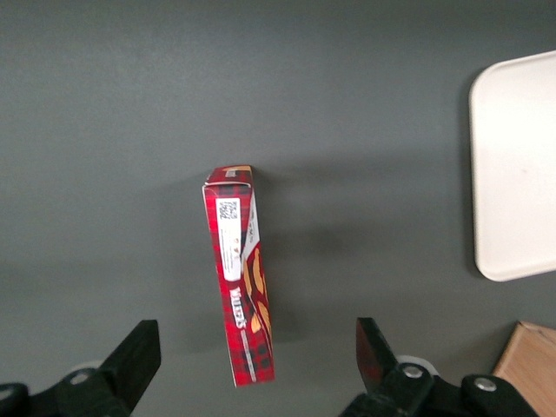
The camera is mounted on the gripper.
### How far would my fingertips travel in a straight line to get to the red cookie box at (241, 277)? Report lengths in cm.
13.8 cm

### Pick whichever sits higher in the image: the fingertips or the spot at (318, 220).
the spot at (318, 220)

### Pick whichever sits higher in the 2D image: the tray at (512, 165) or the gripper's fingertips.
the tray at (512, 165)

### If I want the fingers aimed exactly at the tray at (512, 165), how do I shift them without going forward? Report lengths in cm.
28.8 cm right and 6.9 cm up

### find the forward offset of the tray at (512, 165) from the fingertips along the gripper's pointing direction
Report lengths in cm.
24.5 cm

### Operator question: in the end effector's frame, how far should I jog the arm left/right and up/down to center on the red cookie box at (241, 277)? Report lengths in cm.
2.2 cm left and 2.7 cm down

